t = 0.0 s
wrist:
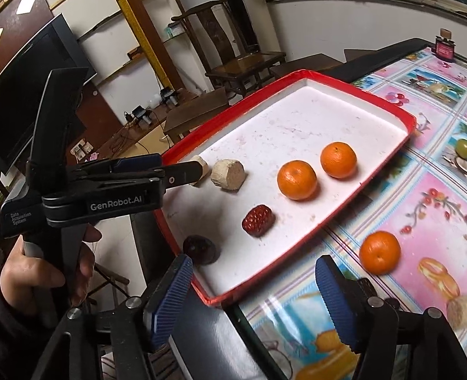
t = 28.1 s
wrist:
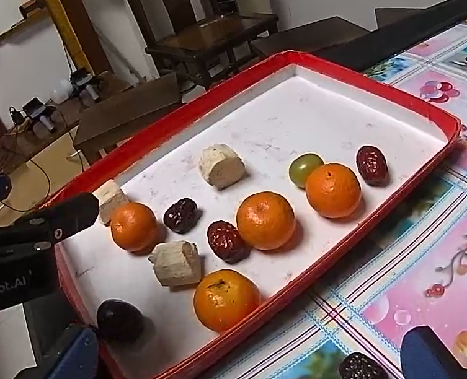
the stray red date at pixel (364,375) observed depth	16.1 cm.
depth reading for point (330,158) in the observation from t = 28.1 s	29.5 cm.
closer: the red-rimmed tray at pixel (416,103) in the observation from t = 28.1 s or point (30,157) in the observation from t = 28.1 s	The red-rimmed tray at pixel (416,103) in the observation from t = 28.1 s.
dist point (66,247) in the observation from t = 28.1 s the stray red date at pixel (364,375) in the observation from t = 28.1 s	25.2 cm.
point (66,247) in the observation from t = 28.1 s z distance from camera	29.9 cm.
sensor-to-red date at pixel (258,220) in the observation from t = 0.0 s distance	19.0 cm.
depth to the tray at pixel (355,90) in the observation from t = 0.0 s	25.2 cm.
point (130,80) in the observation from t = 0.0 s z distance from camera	162.1 cm.
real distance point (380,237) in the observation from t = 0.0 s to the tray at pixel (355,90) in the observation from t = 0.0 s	21.6 cm.
